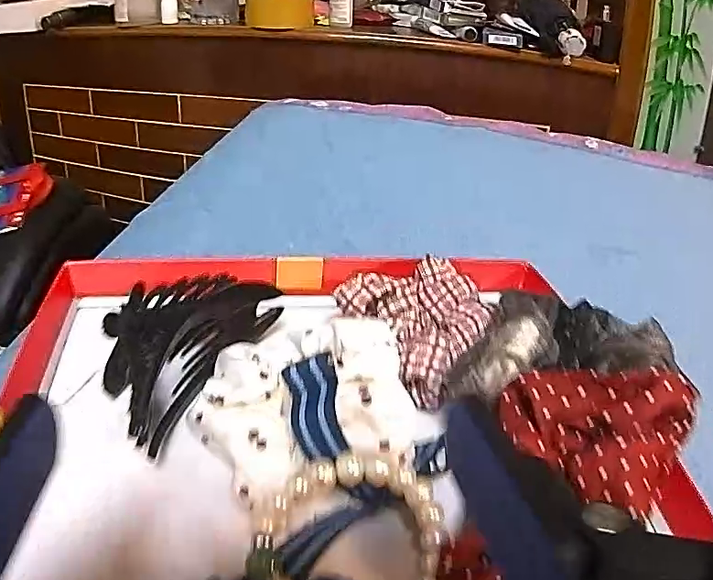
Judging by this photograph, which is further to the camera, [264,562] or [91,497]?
[91,497]

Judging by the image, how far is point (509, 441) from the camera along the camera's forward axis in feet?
0.325

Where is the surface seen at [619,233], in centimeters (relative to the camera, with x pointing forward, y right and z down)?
(45.3, 23.2, -4.5)

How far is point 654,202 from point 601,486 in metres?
0.465

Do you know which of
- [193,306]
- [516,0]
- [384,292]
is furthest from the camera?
[516,0]

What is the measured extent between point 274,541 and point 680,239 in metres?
0.453

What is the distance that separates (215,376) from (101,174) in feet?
3.019

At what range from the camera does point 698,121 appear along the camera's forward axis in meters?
0.918

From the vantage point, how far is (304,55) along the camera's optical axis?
80.0 cm

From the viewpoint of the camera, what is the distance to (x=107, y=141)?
945 millimetres

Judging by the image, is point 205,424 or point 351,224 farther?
point 351,224

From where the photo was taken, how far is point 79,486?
19.0 cm

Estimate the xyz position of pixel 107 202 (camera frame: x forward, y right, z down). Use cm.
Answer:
(101.9, -48.6, -17.1)

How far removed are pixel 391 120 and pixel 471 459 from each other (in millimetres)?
592

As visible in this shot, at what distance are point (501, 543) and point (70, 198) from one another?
98.7 cm

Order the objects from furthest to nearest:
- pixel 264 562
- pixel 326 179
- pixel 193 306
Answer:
pixel 326 179 → pixel 193 306 → pixel 264 562

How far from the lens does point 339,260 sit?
0.999 ft

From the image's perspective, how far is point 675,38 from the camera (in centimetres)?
84.9

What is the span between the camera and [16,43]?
2.922 feet

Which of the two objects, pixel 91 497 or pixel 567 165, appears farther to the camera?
pixel 567 165

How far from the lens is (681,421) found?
17.0 cm

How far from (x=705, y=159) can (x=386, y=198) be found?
840 mm

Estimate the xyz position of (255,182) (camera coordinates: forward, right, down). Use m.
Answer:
(0.467, -0.085, -0.091)
